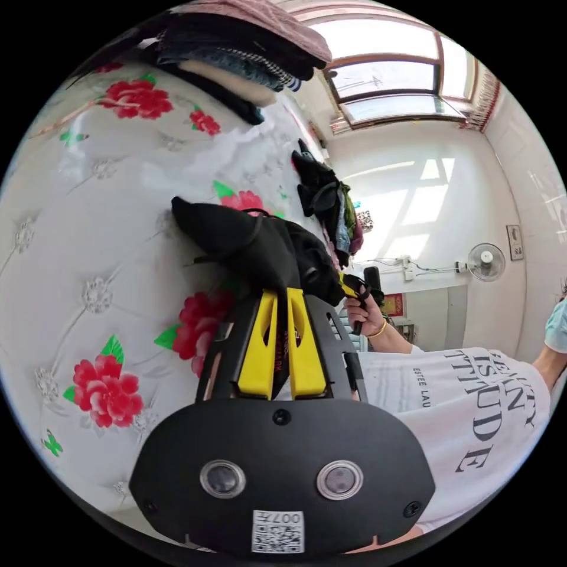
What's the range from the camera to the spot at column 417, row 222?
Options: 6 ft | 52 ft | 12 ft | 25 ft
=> 6 ft
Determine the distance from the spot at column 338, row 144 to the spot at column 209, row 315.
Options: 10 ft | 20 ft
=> 10 ft
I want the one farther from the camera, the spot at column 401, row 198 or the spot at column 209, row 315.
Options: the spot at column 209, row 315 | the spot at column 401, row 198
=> the spot at column 401, row 198
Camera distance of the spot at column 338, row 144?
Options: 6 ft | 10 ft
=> 6 ft
